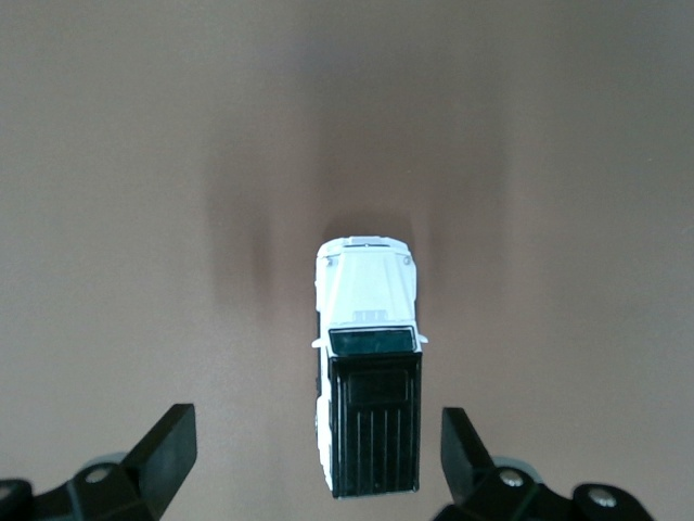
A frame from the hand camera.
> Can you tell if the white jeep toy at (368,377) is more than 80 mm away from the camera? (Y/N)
Y
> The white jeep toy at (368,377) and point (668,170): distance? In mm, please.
218
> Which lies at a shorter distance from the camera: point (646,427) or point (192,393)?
point (192,393)
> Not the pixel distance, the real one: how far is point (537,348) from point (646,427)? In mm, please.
97
